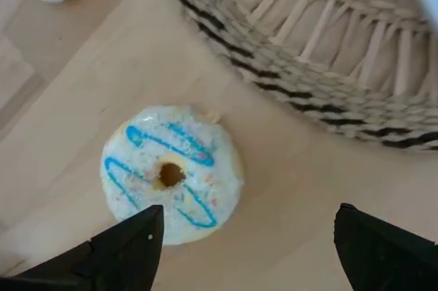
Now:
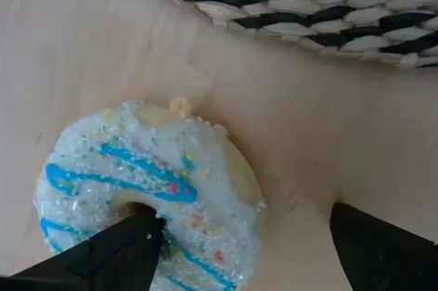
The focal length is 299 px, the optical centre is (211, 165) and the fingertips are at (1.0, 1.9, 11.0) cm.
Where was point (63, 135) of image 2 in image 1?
[144, 111]
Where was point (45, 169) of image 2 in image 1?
[126, 127]
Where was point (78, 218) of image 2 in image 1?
[135, 162]
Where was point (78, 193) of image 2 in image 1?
[143, 147]
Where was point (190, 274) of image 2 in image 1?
[193, 209]
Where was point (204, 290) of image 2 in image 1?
[198, 221]
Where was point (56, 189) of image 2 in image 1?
[129, 141]
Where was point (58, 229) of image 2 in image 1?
[118, 165]
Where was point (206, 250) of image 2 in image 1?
[208, 196]
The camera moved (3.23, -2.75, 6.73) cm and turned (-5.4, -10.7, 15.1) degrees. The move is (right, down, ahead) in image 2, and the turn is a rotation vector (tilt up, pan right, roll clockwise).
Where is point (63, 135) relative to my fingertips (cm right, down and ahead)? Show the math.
Same point in image 1: (144, 111)
Lens distortion: small
Without the rotation = (144, 111) rotated by (5.4, 10.7, -15.1) degrees = (184, 96)
Parallax in x = 184 - 63 = 121 px
Pixels from centre = 184 - 211 = -27 px
Depth = (focal length · move right - pixels from centre · move ahead) / parallax = (299 · 3.23 - (-27) · 6.73) / 121 = (965.77 - (-181.71)) / 121 = 1147.48 / 121 = 9.5 cm
Right of the camera = (x - centre x) · depth / focal length = (63 - 211) · 9.5 / 299 = -4.7 cm
Down from the camera = (y - centre y) · depth / focal length = (135 - 165) · 9.5 / 299 = -1.0 cm
Offset = (right, down, depth) - fingertips = (-4.7, -1.0, 9.5) - (1.0, 1.9, 11.0) = (-5.7, -2.9, -1.5) cm
Between the fingers? no
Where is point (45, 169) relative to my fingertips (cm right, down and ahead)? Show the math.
Same point in image 1: (126, 127)
Lens distortion: small
Without the rotation = (126, 127) rotated by (5.4, 10.7, -15.1) degrees = (172, 116)
Parallax in x = 172 - 45 = 127 px
Pixels from centre = 172 - 211 = -39 px
Depth = (focal length · move right - pixels from centre · move ahead) / parallax = (299 · 3.23 - (-39) · 6.73) / 127 = (965.77 - (-262.47)) / 127 = 1228.24 / 127 = 9.7 cm
Right of the camera = (x - centre x) · depth / focal length = (45 - 211) · 9.7 / 299 = -5.4 cm
Down from the camera = (y - centre y) · depth / focal length = (169 - 165) · 9.7 / 299 = 0.1 cm
Offset = (right, down, depth) - fingertips = (-5.4, 0.1, 9.7) - (1.0, 1.9, 11.0) = (-6.4, -1.8, -1.3) cm
Between the fingers? no
